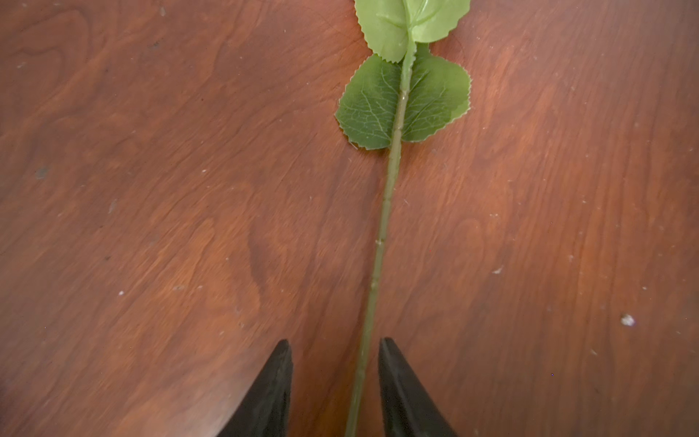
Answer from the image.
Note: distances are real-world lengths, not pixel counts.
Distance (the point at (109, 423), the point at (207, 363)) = 4.2 centimetres
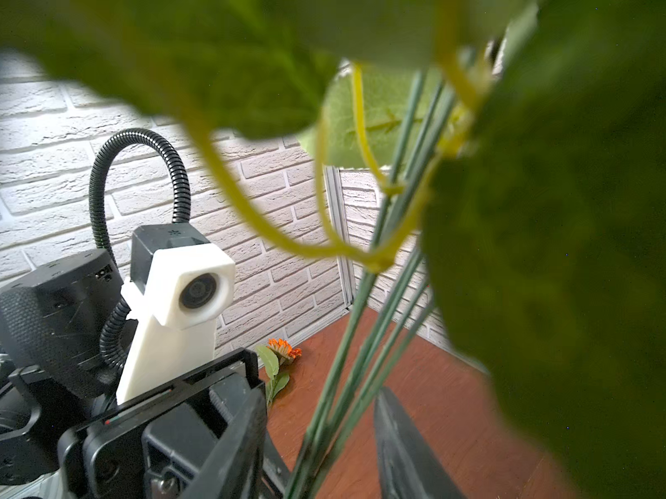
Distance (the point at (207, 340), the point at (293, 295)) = 68.0 centimetres
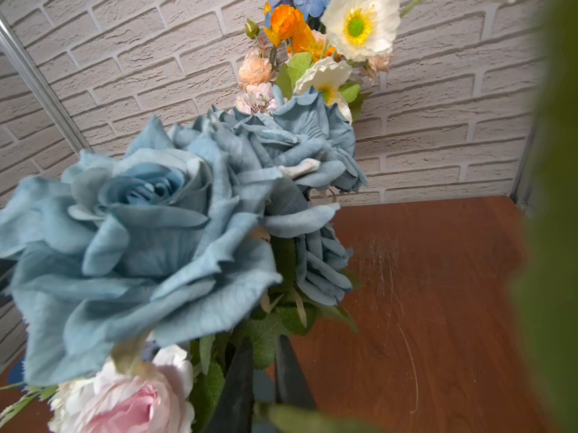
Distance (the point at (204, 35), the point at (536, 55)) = 63.9 centimetres
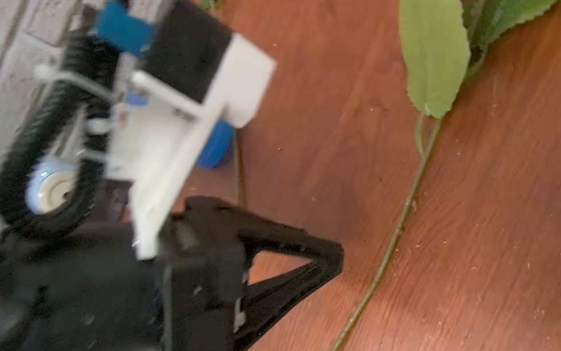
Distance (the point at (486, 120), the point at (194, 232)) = 17.8 centimetres
